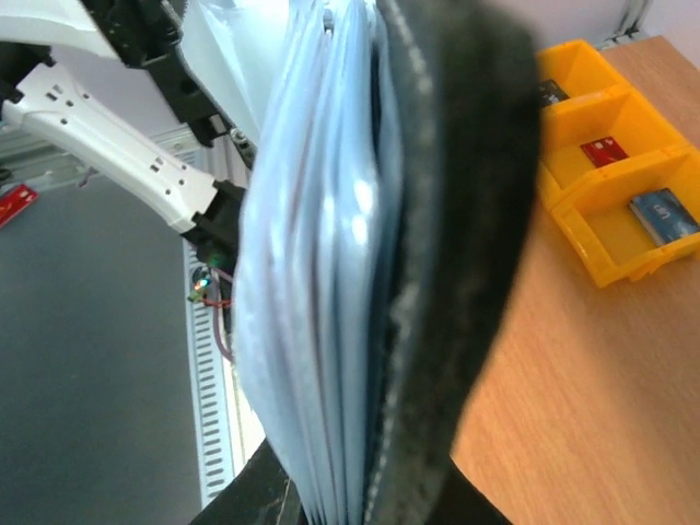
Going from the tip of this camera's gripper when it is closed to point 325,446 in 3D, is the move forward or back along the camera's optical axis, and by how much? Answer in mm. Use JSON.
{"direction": "back", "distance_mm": 33}

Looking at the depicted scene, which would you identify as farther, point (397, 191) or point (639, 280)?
point (639, 280)

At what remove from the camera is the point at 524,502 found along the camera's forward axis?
43.7 centimetres

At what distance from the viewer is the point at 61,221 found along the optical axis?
2.291 feet

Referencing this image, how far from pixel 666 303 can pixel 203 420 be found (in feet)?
1.90

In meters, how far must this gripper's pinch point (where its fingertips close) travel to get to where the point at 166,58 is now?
0.25

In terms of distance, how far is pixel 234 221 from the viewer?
0.49 meters

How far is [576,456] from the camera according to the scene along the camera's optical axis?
1.481 feet

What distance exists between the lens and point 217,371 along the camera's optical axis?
542mm

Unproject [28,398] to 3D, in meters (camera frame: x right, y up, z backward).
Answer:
(-0.415, -0.182, -0.554)

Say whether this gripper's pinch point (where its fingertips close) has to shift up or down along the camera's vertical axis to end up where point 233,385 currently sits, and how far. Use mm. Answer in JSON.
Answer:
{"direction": "down", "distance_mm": 122}

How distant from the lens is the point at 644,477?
435mm

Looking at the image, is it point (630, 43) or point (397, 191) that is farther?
point (630, 43)

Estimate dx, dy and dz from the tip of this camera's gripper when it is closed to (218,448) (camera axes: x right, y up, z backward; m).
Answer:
(-0.150, -0.187, -0.402)

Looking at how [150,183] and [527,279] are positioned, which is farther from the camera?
[527,279]

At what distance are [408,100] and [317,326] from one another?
3.7cm

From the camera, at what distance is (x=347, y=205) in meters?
0.06

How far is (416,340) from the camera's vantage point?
6.5 centimetres

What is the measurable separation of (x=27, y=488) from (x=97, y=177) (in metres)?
0.48

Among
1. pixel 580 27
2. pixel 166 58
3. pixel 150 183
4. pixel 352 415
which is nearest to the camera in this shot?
pixel 352 415

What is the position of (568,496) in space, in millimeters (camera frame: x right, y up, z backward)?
(227, -242, -436)

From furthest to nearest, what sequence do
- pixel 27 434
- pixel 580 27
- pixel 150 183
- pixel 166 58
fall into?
pixel 580 27 → pixel 27 434 → pixel 150 183 → pixel 166 58

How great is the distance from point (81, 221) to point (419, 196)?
2.527ft

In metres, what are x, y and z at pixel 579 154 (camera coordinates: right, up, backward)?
(0.347, 0.156, -0.637)

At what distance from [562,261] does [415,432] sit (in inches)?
22.28

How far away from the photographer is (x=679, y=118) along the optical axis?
0.65m

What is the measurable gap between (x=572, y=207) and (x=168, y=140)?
0.65 m
